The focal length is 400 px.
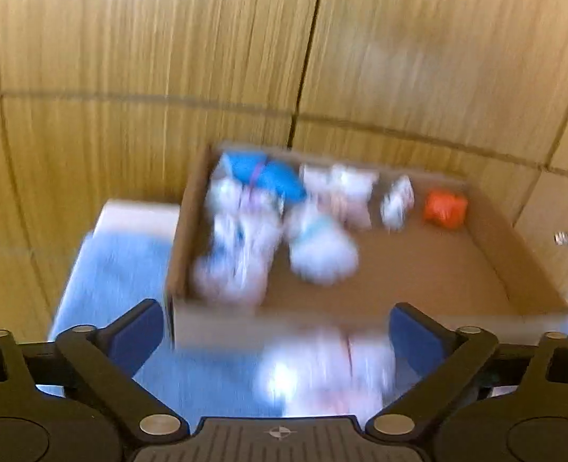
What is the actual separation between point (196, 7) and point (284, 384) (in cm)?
31.0

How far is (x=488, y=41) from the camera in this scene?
333 millimetres

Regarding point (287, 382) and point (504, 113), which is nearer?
point (287, 382)

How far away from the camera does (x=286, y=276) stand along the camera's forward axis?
31.4cm

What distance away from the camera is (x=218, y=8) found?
12.21 inches

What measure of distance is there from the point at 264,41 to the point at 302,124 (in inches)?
3.70

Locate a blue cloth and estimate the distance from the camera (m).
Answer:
(112, 280), 0.281 m

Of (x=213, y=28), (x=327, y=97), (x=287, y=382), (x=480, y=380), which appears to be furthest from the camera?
(x=327, y=97)

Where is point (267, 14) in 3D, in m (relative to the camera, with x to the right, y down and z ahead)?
(-0.015, -0.193, 0.316)

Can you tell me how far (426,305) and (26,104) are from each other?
0.446 meters

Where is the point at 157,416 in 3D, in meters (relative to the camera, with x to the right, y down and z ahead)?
(-0.023, 0.034, 0.064)

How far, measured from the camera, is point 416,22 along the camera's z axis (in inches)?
12.73

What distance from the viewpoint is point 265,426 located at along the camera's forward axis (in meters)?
0.063

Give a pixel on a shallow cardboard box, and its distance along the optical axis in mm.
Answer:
(508,265), 352 mm

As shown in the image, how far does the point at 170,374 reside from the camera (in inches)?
9.14

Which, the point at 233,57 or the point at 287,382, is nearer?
the point at 287,382

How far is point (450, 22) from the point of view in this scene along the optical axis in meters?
0.323

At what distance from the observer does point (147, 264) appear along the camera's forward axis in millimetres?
301

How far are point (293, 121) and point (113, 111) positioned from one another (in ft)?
0.611
